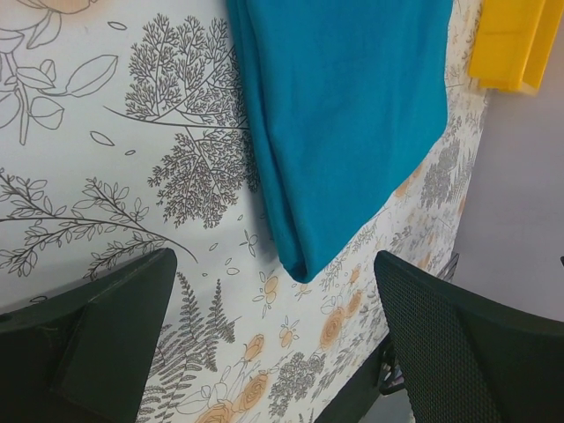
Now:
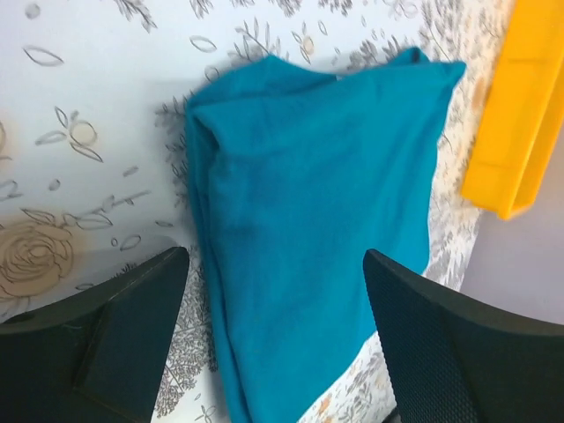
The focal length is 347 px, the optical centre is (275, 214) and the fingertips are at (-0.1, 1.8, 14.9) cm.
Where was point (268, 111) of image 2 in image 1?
out of view
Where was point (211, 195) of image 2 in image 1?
out of view
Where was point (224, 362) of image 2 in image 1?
[265, 169]
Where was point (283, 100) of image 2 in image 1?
out of view
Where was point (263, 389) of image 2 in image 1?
[307, 198]
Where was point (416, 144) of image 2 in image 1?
out of view
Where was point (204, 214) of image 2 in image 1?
out of view
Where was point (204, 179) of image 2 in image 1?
out of view
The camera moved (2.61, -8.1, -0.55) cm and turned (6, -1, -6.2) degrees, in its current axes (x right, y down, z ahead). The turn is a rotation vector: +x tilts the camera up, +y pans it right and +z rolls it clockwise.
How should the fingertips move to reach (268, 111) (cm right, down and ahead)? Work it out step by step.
In image 1: out of view, so can't triangulate
Depth ≈ 14.0 cm
Right of the camera = (x − centre x) × depth / focal length = (268 − 275) × 14.0 / 347 = -0.3 cm
Down from the camera = (y − centre y) × depth / focal length = (111 − 214) × 14.0 / 347 = -4.2 cm
From the fingertips = (right, down, depth) − fingertips = (-0.3, -4.2, 14.0) − (-0.1, 1.8, 14.9) = (-0.2, -6.0, -0.9) cm
Between the fingers? no
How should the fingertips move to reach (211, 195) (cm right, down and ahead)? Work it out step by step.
In image 1: out of view, so can't triangulate
Depth ≈ 13.5 cm
Right of the camera = (x − centre x) × depth / focal length = (211 − 275) × 13.5 / 347 = -2.5 cm
Down from the camera = (y − centre y) × depth / focal length = (195 − 214) × 13.5 / 347 = -0.7 cm
From the fingertips = (right, down, depth) − fingertips = (-2.5, -0.7, 13.5) − (-0.1, 1.8, 14.9) = (-2.4, -2.5, -1.4) cm
Between the fingers? no
